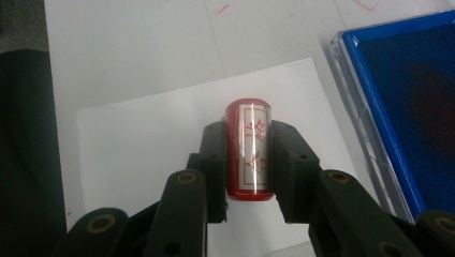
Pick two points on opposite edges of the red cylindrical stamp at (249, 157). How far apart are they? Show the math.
Physical size ≈ 4.0 cm
Endpoints: (248, 98), (250, 200)
Size in pixels = √((250 - 248)² + (200 - 98)²) = 102 px
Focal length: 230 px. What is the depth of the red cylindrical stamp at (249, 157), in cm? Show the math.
Depth = focal length · physical size / size in pixels = 230 · 4.0 / 102 = 9.0 cm
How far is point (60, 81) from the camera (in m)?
0.145
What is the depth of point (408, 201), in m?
0.124
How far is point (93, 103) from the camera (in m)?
0.143
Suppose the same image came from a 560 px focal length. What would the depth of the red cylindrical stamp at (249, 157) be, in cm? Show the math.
Depth = focal length · physical size / size in pixels = 560 · 4.0 / 102 = 22.0 cm
